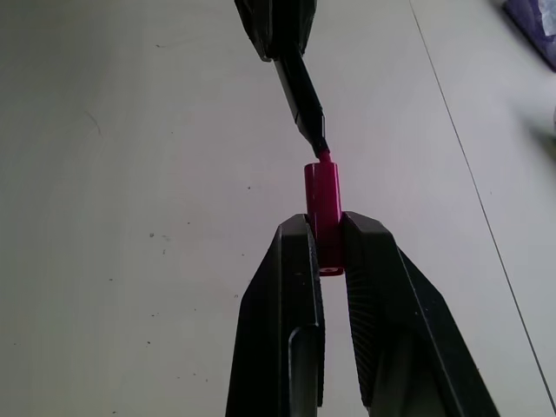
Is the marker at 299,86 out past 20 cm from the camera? No
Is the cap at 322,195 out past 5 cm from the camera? Yes
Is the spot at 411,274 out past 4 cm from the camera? Yes
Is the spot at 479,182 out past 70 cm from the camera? No
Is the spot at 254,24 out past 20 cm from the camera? No
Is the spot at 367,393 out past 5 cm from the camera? Yes
